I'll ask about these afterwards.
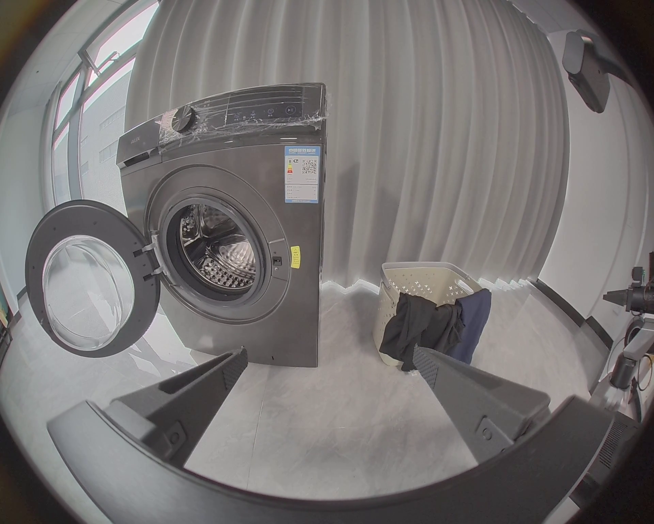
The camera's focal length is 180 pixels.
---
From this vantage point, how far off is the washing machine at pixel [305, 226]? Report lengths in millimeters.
It's 364 millimeters away.
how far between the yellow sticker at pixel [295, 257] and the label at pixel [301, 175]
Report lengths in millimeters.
I'd say 175 millimeters.
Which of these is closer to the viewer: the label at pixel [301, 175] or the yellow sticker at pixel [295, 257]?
Should be the label.
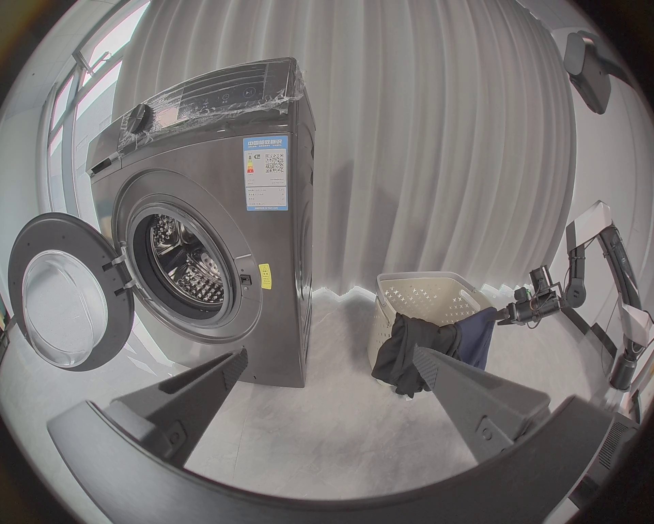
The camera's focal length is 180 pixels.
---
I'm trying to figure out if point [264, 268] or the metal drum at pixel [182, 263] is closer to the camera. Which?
Point [264, 268].
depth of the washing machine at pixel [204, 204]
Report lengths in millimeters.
Around 262 millimeters.
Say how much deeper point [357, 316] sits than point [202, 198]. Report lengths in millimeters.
I'd say 643 millimeters.
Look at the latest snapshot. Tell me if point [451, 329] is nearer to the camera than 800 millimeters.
yes
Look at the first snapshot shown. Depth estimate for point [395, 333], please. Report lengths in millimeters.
I'd estimate 489 millimeters.
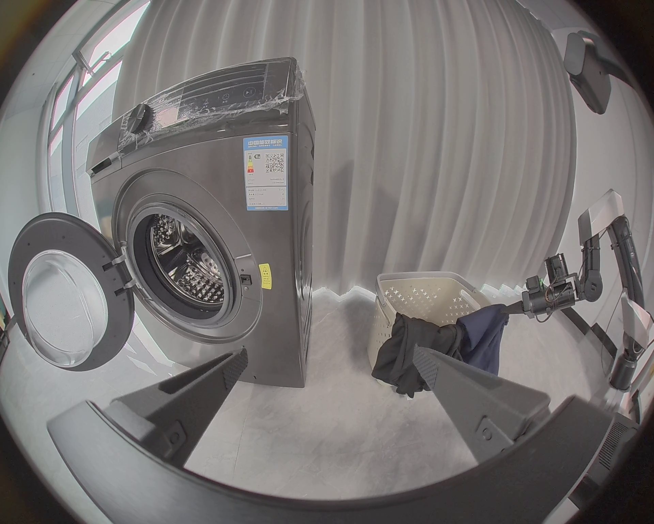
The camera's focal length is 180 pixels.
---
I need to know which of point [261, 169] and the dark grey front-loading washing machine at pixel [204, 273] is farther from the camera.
The dark grey front-loading washing machine at pixel [204, 273] is further away.
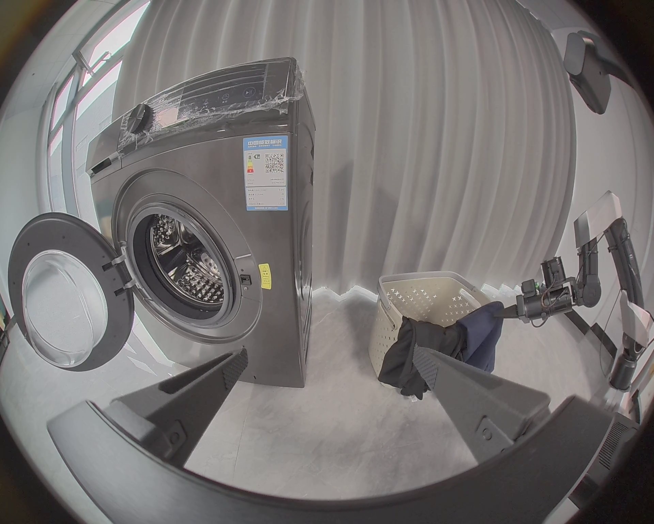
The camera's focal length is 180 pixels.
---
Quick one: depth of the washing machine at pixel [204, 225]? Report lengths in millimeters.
It's about 284 millimeters away.
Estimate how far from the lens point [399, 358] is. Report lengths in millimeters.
It's 373 millimeters away.
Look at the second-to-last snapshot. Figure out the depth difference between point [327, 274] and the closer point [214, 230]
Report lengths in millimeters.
740 millimeters, approximately.
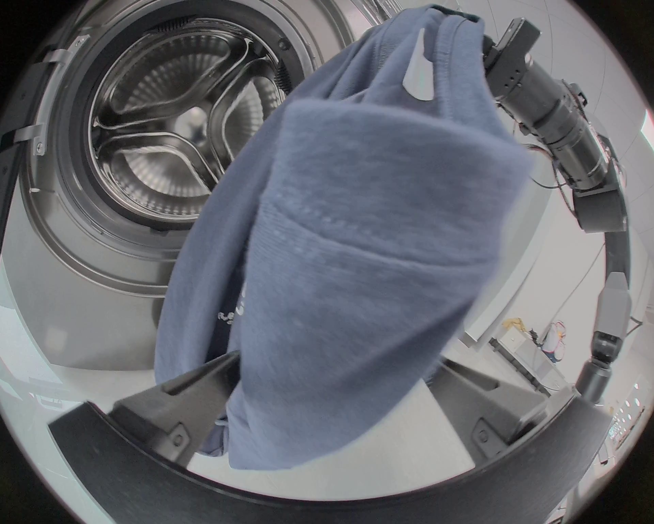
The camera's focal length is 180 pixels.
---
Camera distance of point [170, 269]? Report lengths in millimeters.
192 millimeters from the camera.
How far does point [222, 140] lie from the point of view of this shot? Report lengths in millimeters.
Depth: 344 millimeters.
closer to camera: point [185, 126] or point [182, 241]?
Should be point [182, 241].
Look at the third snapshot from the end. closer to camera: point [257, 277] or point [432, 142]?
Going with point [257, 277].
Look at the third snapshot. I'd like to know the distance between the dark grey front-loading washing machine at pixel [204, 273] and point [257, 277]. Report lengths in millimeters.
Roughly 447 millimeters.
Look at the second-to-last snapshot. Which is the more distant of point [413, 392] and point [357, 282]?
The farther one is point [357, 282].
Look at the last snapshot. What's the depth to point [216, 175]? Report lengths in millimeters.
Roughly 390 millimeters.
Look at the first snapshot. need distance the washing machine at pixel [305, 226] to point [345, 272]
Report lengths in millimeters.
720 millimeters or so.
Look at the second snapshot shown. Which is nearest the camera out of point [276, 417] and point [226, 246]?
Point [226, 246], by the look of it.
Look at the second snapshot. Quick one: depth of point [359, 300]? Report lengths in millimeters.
It's roughly 1015 millimeters from the lens.
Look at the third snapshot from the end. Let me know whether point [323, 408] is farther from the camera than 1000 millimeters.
no
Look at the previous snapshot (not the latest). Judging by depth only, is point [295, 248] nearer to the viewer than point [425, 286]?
yes
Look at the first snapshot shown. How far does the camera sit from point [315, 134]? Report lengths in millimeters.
The camera is 282 millimeters from point [315, 134].
